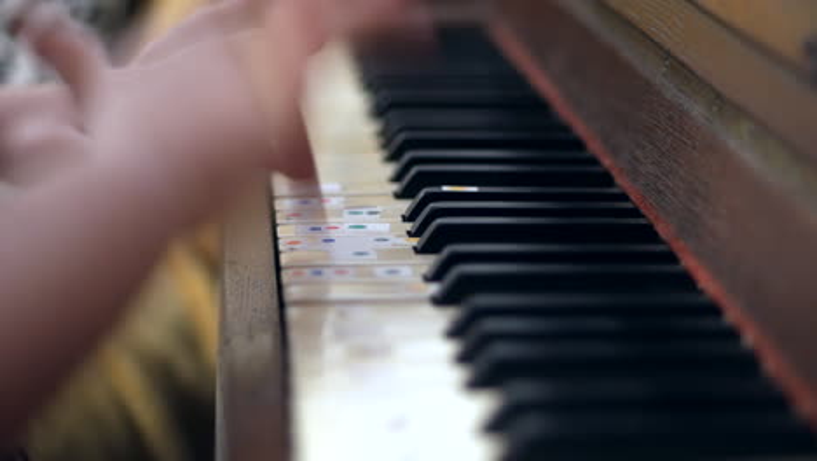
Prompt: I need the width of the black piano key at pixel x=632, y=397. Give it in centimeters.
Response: 0.9

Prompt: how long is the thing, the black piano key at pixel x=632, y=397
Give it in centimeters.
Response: 9.0

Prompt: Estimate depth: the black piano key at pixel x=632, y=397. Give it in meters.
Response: 0.498

